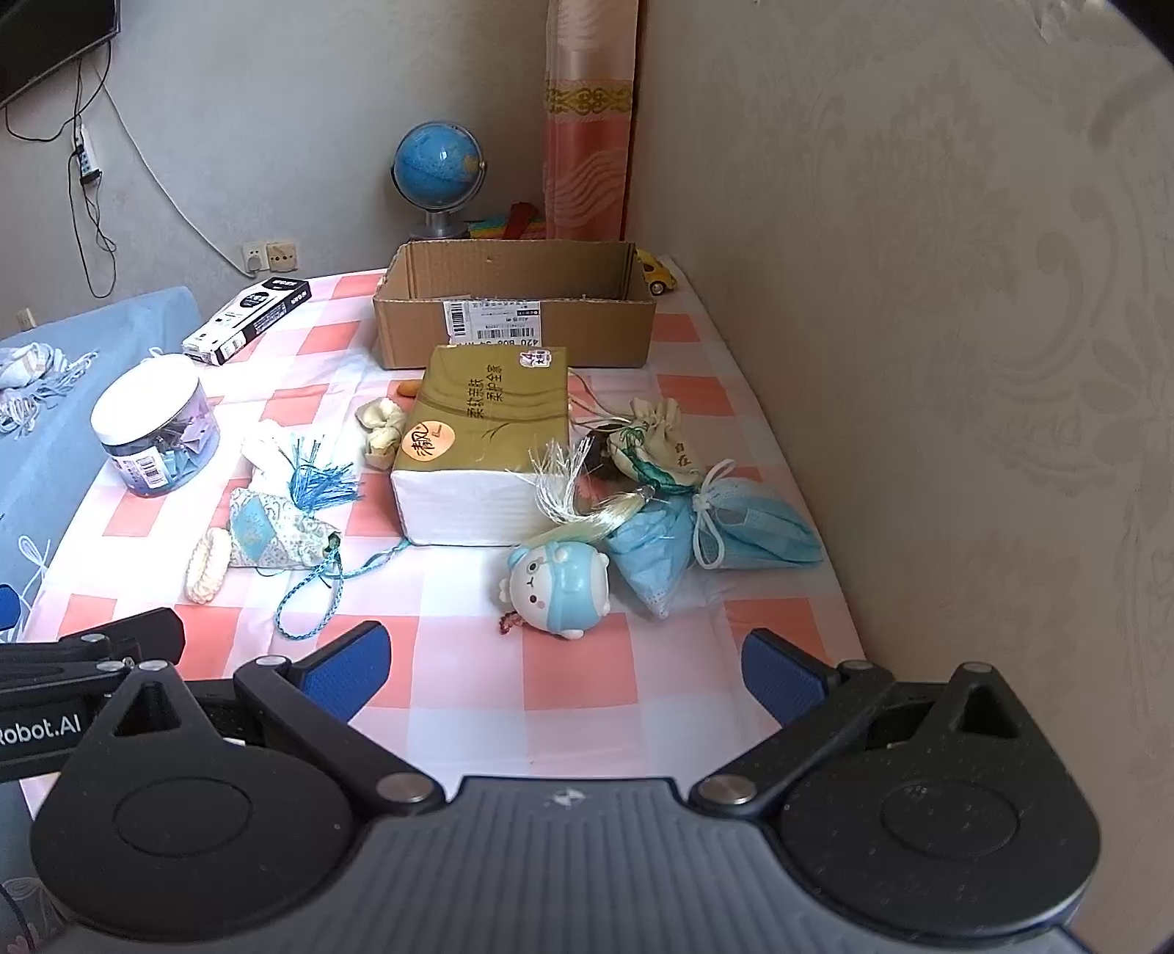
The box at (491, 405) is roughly 8.0 centimetres across.
